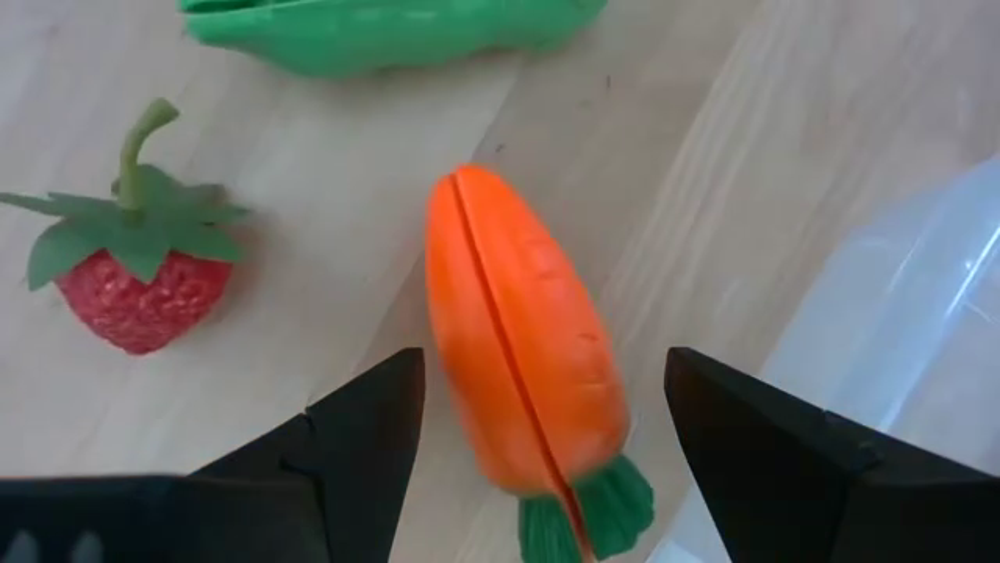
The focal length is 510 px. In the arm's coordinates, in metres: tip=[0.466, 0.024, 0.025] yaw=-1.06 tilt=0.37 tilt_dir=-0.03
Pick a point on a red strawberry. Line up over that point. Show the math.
Red strawberry: at (141, 268)
Going straight down, the gripper lands at: (550, 374)
Offset right in the image ≈ -0.077 m
Offset up in the image ≈ 0.024 m
Image right, in the arm's axes = (cos(yaw), sin(yaw)) = (cos(-1.06), sin(-1.06)) = (0.489, -0.872)
Image up, in the arm's axes = (-sin(yaw), cos(yaw)) = (0.872, 0.489)
Move = offset right × image right + offset up × image up = -0.077 × (0.489, -0.872) + 0.024 × (0.872, 0.489) = (-0.017, 0.079) m
New position = tip + move = (0.466, 0.024) + (-0.017, 0.079) = (0.449, 0.103) m
Length of the move = √((-0.017)² + 0.079²) = 0.081 m
Already lined up (within 0.02 m)? 0.081 ≥ 0.02, so no
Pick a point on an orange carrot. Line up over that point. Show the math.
Orange carrot: at (524, 344)
Going straight down, the gripper lands at: (550, 374)
Offset right in the image ≈ -0.009 m
Offset up in the image ≈ 0.008 m
Image right, in the arm's axes = (cos(yaw), sin(yaw)) = (cos(-1.06), sin(-1.06)) = (0.489, -0.872)
Image up, in the arm's axes = (-sin(yaw), cos(yaw)) = (0.872, 0.489)
Move = offset right × image right + offset up × image up = -0.009 × (0.489, -0.872) + 0.008 × (0.872, 0.489) = (0.003, 0.012) m
New position = tip + move = (0.466, 0.024) + (0.003, 0.012) = (0.469, 0.036) m
Length of the move = √(0.003² + 0.012²) = 0.012 m
Already lined up (within 0.02 m)? 0.012 < 0.02, so yes
